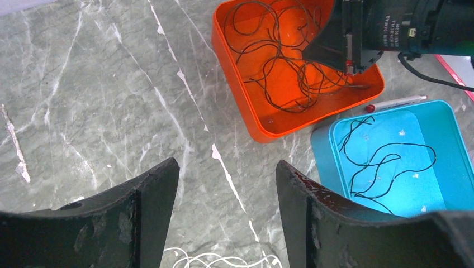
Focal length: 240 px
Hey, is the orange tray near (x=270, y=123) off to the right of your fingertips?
Yep.
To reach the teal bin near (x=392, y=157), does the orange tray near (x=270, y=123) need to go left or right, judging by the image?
Right.
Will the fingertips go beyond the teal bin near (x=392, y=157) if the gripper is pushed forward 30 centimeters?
Yep.
